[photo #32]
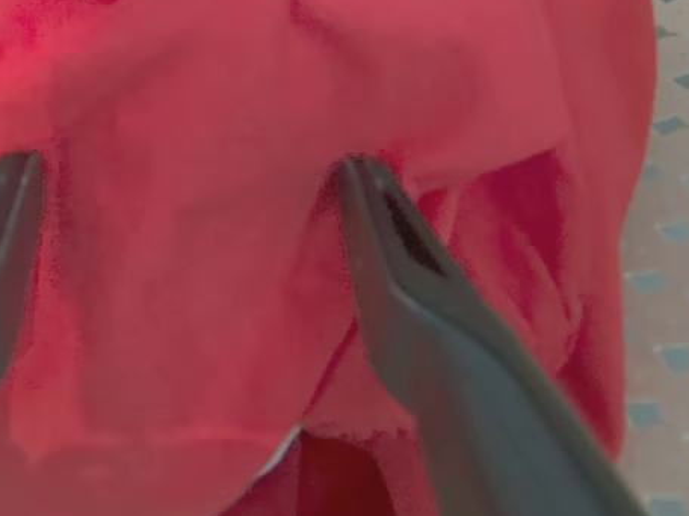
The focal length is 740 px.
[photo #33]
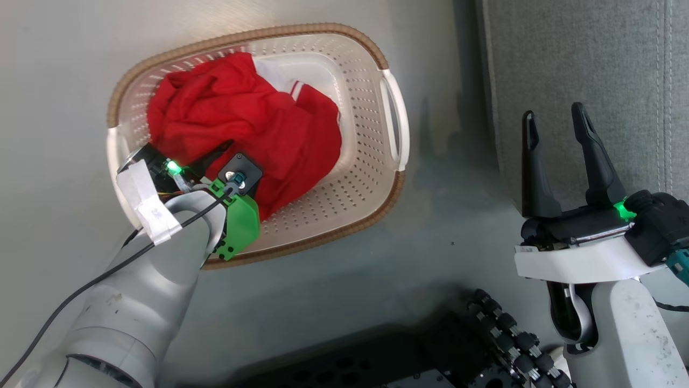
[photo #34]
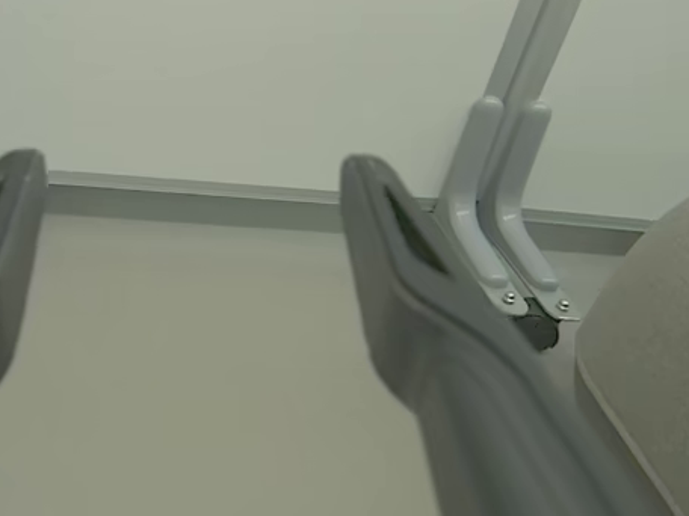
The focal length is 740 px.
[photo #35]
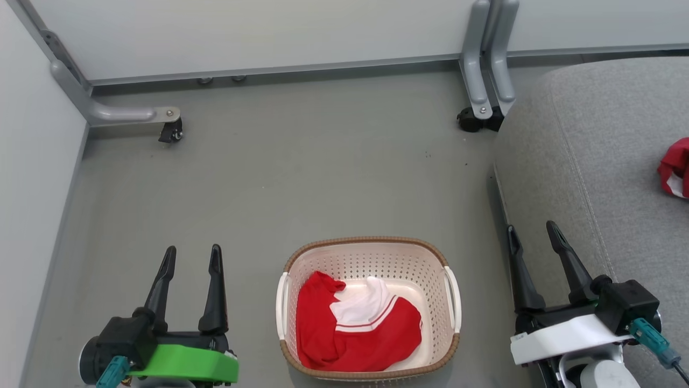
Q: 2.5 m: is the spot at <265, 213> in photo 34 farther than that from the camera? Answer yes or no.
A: no
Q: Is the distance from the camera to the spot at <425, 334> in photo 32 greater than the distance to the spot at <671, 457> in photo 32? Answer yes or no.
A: no
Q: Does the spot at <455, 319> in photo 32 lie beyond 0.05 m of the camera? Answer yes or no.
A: yes
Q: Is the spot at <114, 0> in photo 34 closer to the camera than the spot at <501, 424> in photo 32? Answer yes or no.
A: no
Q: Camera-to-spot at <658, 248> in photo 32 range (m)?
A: roughly 0.190 m
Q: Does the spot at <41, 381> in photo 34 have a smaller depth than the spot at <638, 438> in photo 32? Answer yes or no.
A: no
